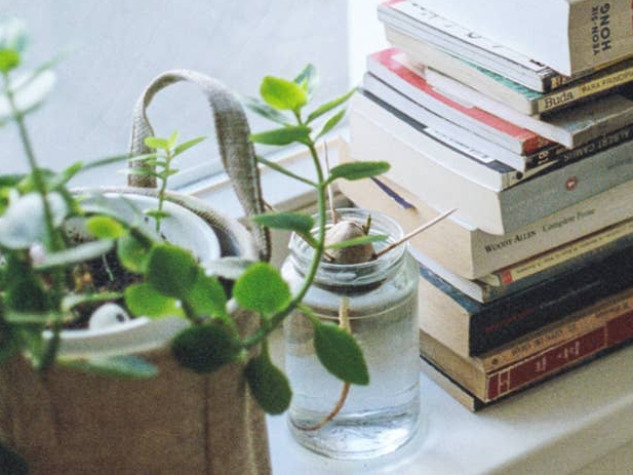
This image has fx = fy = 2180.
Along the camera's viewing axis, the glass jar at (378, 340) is 4.1 feet out.
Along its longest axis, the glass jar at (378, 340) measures 0.5 feet.
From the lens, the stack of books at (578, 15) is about 4.0 feet away.
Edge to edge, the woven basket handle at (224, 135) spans 0.2 feet.
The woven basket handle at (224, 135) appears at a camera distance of 3.7 feet.
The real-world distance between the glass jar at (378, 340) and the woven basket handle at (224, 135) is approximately 0.6 feet.
